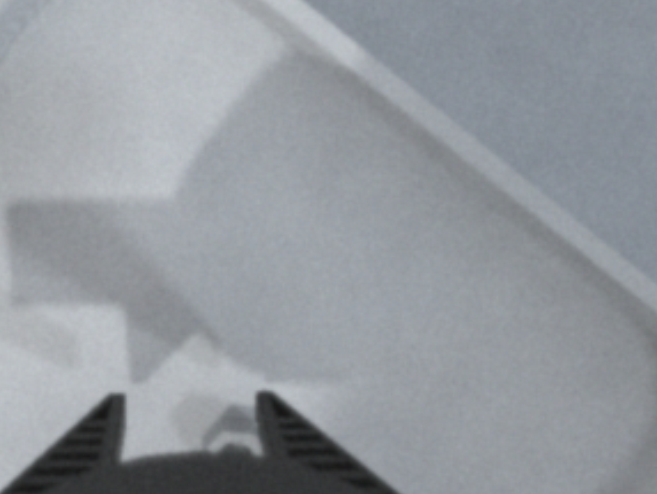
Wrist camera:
At what distance from the camera does the tray at column 223, row 272 appear? Tell me briefly.

Estimated at 0.133 m.

Along the viewing direction, how far away is pixel column 288, row 132? Tell me briefly.

Around 0.129 m.

does the camera sit more than 0.2 m from pixel column 389, row 338
Reply YES or NO.

NO

